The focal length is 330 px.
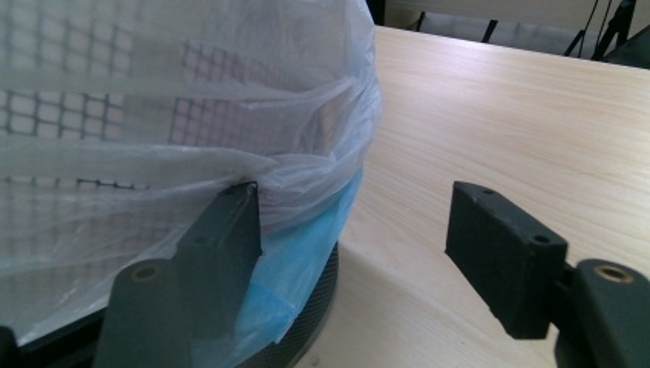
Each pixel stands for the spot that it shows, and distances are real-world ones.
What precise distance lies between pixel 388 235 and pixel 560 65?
0.320 m

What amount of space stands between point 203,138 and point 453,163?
26.5cm

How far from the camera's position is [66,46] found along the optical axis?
0.073 metres

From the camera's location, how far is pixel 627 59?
783 millimetres

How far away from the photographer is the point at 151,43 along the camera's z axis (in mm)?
84

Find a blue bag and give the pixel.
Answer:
[299,259]

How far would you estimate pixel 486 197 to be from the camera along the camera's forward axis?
8.5cm

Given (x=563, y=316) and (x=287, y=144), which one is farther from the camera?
(x=287, y=144)

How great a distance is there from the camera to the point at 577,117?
0.330 meters

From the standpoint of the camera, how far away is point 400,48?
494 mm

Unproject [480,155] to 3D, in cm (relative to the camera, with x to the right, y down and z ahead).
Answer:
(14.9, -2.7, 31.6)

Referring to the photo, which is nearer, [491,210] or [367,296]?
[491,210]

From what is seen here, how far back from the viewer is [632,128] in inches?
12.10

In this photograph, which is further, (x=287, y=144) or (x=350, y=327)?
(x=350, y=327)

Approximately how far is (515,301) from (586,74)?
1.397ft

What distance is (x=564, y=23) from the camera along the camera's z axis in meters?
1.264

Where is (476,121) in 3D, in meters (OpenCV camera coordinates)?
(0.160, -0.065, 0.351)

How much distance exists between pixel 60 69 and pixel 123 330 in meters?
0.064
